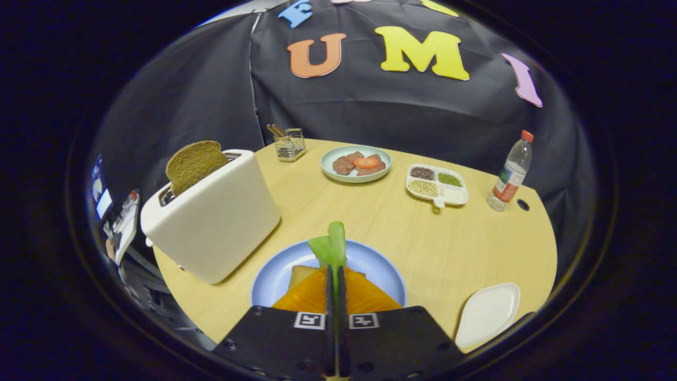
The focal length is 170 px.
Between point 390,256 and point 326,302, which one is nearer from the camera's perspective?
point 326,302

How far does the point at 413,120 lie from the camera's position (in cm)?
56.7

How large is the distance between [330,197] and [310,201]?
47 millimetres

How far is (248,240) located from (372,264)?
197 mm

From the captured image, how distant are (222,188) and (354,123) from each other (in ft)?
2.098

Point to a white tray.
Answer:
[487,313]

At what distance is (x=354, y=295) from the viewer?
0.089m

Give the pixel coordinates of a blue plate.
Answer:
[377,269]

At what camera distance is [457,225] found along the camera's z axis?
0.933 feet

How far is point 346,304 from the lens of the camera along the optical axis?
0.252ft

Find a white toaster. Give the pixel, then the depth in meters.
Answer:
(211, 219), 0.170 meters

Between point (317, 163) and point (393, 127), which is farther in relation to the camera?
point (393, 127)

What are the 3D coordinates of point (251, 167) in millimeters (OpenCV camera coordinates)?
(-133, -44, 218)

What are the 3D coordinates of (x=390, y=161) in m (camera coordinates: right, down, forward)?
(0.132, -0.103, 0.457)

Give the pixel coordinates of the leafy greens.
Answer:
(330,247)

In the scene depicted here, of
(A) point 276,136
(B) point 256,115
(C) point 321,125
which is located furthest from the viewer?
(B) point 256,115

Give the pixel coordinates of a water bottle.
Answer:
(510,172)

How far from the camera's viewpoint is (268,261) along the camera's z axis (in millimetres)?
205

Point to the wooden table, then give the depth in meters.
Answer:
(422, 238), 0.271 meters

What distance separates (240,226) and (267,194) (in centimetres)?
7.8

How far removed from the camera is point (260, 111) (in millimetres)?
795

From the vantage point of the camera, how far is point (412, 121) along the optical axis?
0.571 metres

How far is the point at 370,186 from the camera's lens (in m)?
0.411
